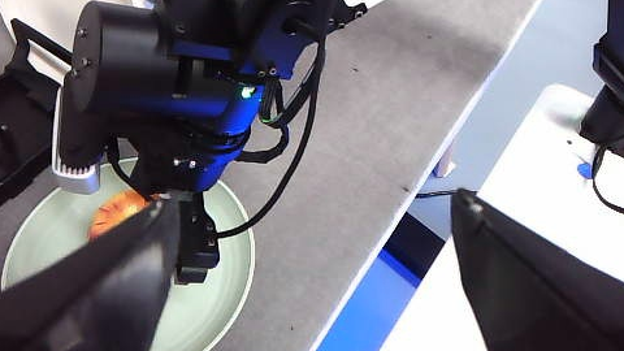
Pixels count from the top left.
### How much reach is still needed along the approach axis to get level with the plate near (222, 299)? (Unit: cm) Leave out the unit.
28

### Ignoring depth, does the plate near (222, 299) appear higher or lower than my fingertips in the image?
lower

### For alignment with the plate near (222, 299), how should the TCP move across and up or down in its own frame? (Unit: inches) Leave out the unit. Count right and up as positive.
[-3, -10]

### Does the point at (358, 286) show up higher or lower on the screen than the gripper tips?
lower

